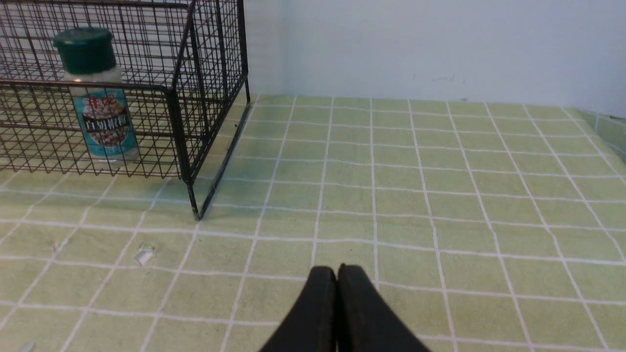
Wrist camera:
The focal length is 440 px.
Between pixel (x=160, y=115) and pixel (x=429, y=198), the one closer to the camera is pixel (x=429, y=198).
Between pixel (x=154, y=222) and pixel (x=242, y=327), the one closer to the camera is pixel (x=242, y=327).
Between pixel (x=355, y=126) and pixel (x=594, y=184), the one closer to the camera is pixel (x=594, y=184).
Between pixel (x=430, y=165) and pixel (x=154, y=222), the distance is 26.8 centimetres.
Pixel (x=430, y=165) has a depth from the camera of 45.3 centimetres.
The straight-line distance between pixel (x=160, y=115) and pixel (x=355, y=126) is 22.6 centimetres.
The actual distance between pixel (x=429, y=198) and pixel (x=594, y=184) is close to 16.6 centimetres.
